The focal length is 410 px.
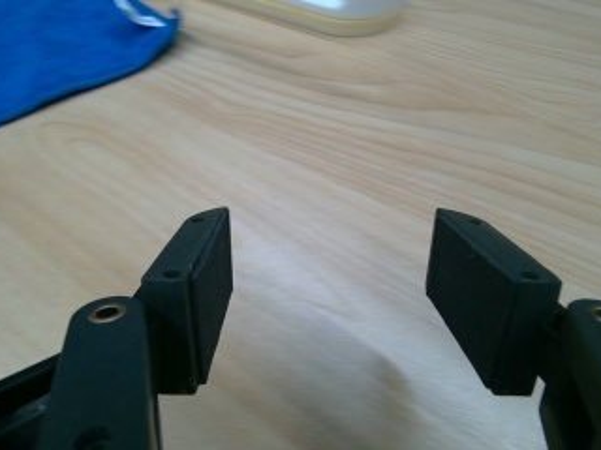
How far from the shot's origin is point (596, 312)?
0.219ft

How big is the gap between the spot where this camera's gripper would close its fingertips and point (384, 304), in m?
0.035

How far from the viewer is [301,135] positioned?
0.618 ft

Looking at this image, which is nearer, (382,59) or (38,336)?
(38,336)

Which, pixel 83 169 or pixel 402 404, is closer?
pixel 402 404

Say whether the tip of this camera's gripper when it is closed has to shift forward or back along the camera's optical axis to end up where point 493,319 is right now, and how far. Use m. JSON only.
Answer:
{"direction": "back", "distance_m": 0.036}

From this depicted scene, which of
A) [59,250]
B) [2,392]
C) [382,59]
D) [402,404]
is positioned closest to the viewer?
[2,392]

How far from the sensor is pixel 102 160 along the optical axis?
0.179 meters

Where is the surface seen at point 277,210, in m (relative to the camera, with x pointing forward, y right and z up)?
(0.160, -0.009, 0.006)

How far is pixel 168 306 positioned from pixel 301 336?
65 mm

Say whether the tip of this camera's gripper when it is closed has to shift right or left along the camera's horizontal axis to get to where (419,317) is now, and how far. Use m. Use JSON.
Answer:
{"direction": "right", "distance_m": 0.030}

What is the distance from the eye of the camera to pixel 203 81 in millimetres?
217

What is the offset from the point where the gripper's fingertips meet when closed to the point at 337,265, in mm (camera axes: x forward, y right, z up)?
(31, 5, -8)

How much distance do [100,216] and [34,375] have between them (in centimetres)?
10.5

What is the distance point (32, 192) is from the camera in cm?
16.7

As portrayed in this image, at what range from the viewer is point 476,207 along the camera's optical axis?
0.161 metres

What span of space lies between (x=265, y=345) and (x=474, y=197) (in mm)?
101

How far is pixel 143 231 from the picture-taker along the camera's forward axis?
0.505 feet

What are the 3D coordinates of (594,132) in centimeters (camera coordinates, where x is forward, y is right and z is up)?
(19.0, 13.7, 4.3)

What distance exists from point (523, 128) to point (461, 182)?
0.052m

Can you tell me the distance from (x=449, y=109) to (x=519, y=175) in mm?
49

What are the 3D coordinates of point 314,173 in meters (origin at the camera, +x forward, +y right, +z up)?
(0.172, 0.006, 0.022)

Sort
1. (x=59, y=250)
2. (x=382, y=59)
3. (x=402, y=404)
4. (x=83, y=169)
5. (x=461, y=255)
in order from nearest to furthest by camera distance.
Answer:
(x=461, y=255) < (x=402, y=404) < (x=59, y=250) < (x=83, y=169) < (x=382, y=59)

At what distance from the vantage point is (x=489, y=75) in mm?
219

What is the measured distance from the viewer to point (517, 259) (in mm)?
77

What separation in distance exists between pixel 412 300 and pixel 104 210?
0.121 metres

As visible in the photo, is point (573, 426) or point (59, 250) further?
point (59, 250)
